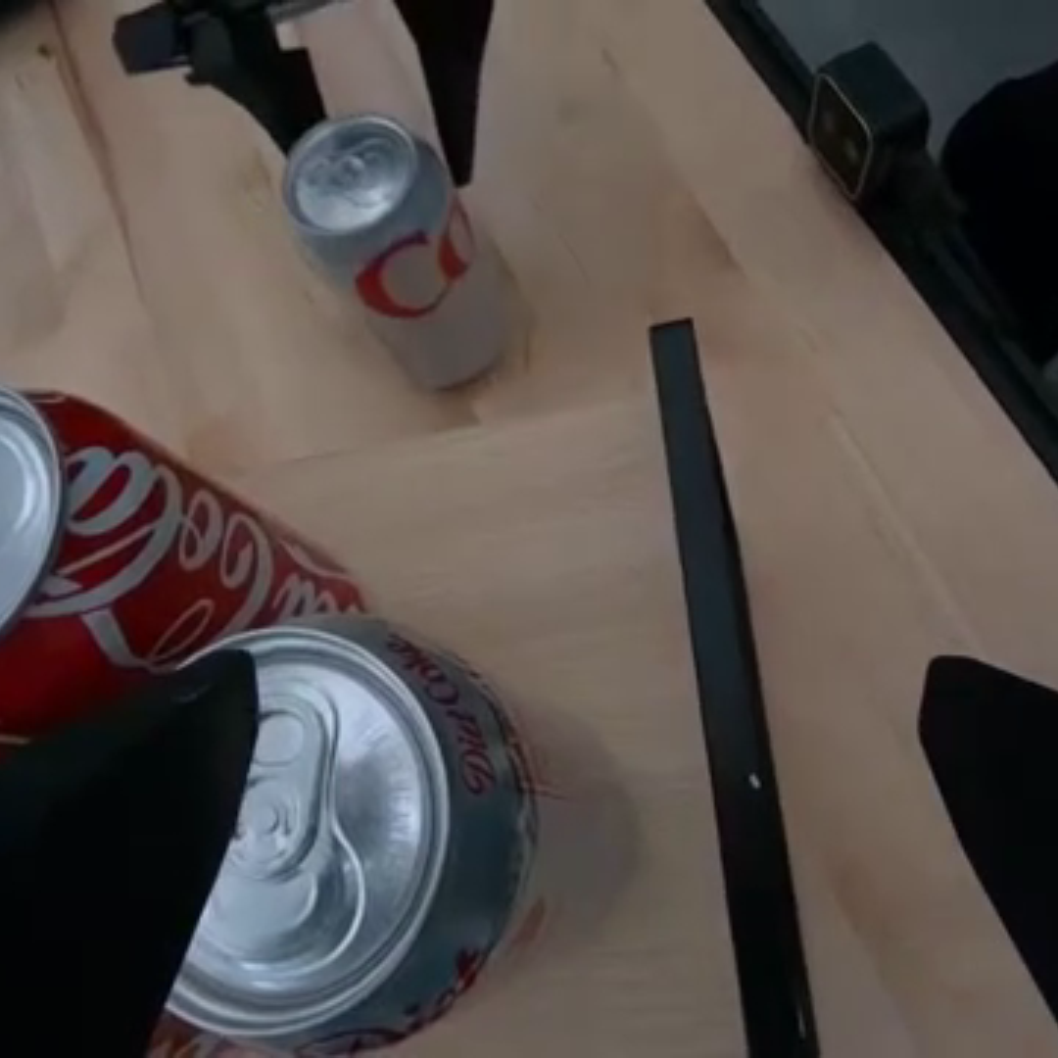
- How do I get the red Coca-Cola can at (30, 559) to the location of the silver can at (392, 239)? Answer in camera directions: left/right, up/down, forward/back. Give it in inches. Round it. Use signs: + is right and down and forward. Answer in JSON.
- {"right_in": 2, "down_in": -4, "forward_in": 6}
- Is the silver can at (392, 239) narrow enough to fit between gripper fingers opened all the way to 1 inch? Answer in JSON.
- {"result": false}
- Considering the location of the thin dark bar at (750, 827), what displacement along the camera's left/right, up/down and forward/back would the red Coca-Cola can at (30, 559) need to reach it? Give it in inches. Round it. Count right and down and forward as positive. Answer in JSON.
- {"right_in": 5, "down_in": 2, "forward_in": 2}
